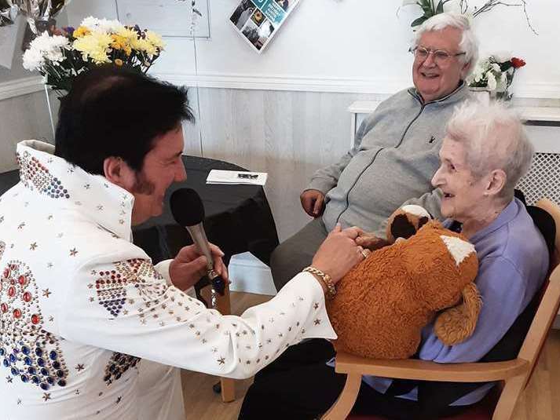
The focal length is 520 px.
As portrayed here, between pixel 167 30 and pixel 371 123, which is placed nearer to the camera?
pixel 371 123

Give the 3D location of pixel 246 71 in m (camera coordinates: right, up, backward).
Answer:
(-0.16, 0.67, -2.50)

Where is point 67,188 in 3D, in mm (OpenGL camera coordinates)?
(-373, 39, -921)

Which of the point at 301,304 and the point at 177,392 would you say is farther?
the point at 177,392

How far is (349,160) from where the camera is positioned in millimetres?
2121

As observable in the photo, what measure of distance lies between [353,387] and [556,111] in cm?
156

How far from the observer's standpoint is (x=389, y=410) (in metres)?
1.18

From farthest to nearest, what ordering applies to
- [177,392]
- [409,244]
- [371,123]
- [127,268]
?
[371,123], [177,392], [409,244], [127,268]

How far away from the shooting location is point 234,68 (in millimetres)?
2514

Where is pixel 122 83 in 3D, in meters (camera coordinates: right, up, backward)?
(-0.28, 0.22, -0.92)

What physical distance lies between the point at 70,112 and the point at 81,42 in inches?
35.2

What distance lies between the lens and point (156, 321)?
0.88 metres

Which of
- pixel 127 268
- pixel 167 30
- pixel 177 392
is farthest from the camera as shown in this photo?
pixel 167 30

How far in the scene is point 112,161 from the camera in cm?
93

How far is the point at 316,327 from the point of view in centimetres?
104

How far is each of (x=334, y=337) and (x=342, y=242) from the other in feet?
0.65

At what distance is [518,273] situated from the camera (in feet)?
3.47

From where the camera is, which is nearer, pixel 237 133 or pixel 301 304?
pixel 301 304

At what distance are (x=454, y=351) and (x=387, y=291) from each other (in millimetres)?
191

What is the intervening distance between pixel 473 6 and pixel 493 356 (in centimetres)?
156

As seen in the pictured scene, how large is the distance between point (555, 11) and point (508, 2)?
7.2 inches

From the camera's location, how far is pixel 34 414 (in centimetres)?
95

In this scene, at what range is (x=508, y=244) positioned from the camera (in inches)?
42.8
